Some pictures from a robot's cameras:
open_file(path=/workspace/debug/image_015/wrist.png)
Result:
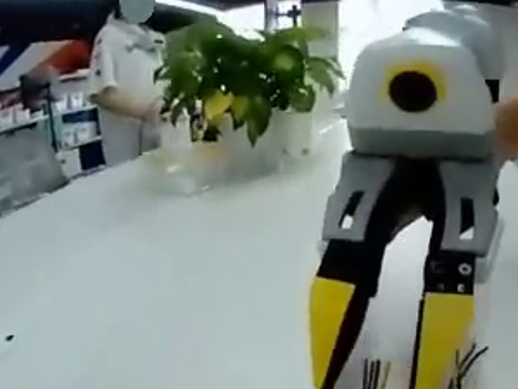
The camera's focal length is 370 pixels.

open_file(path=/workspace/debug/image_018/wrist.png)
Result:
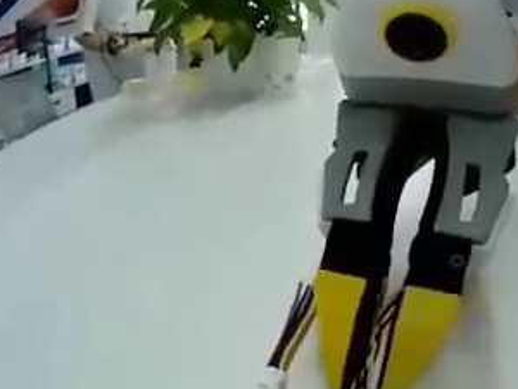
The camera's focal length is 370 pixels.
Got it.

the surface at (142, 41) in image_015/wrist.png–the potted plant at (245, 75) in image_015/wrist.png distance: 1.054 m.
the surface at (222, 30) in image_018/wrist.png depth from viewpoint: 0.574 m.
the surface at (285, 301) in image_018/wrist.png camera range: 0.180 m.
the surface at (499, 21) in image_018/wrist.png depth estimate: 0.101 m.
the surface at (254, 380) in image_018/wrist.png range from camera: 0.138 m.
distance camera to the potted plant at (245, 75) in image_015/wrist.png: 0.656 m.
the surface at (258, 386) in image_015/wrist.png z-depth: 0.195 m.
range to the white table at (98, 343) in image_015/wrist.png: 0.258 m.
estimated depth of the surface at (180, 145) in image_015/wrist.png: 0.787 m.
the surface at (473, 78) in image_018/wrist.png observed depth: 0.119 m.
